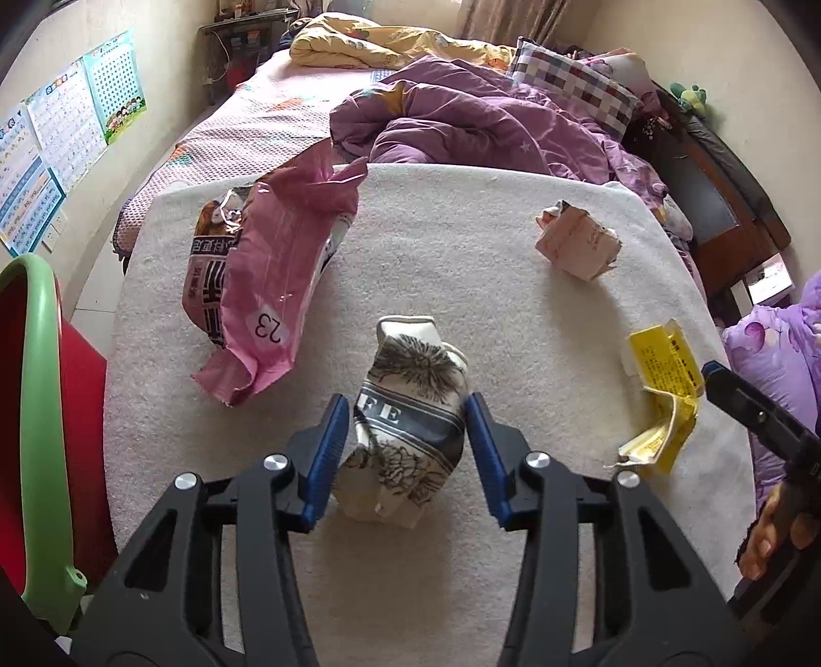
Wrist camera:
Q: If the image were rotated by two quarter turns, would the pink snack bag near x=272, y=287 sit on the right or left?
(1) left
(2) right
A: 2
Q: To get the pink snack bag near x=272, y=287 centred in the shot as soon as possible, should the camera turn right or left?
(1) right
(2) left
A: 2
